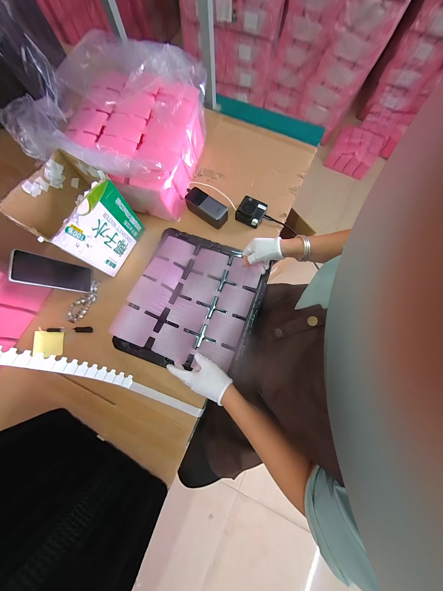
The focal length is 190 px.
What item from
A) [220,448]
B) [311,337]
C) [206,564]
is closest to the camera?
[311,337]

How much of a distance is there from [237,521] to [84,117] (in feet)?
5.713

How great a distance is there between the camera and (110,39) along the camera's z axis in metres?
0.518

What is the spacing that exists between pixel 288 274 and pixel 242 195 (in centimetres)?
30.5

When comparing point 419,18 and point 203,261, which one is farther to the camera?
point 419,18

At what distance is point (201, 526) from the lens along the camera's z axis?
103.9 cm

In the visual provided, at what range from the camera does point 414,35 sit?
127.4cm

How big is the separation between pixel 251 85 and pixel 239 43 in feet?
0.868

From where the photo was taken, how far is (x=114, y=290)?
55.5cm

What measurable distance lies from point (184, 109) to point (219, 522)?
1.804 metres

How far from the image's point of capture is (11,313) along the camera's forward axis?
482mm

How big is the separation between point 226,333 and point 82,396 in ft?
1.319

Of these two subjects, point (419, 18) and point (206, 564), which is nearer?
point (206, 564)

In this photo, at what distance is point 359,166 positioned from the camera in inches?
59.67

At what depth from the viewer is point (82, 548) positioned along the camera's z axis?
27.4 centimetres

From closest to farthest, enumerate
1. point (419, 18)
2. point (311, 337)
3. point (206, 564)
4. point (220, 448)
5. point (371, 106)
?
point (311, 337) → point (220, 448) → point (206, 564) → point (419, 18) → point (371, 106)

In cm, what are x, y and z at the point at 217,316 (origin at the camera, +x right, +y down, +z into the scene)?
(-1.0, 5.5, 51.0)

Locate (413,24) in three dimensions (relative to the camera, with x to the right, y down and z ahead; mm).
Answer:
(1219, -1724, 1206)

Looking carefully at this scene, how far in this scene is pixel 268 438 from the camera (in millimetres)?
358

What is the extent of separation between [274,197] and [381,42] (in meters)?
1.492

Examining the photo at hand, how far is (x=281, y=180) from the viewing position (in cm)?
63.1

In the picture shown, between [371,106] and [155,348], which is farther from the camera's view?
[371,106]

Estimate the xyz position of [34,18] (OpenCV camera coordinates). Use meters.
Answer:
(-0.593, -0.876, 0.600)
